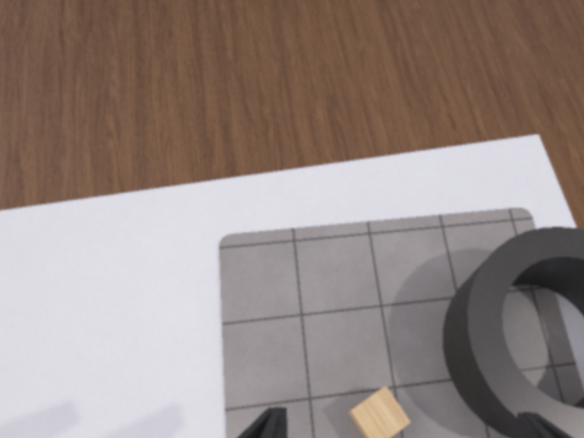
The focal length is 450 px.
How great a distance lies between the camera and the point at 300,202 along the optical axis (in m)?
0.297

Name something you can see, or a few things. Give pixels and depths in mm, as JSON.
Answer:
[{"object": "block", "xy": [378, 416], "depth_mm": 214}]

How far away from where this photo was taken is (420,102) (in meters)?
1.454

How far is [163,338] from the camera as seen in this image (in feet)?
0.863

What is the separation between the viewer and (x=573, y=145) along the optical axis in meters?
1.356

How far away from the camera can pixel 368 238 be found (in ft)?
0.919

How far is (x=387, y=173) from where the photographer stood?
30.3cm

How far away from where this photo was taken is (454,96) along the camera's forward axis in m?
1.459

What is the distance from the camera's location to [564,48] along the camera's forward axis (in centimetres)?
153.0

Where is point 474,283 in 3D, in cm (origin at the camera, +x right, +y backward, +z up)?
(9.1, -21.4, -3.2)
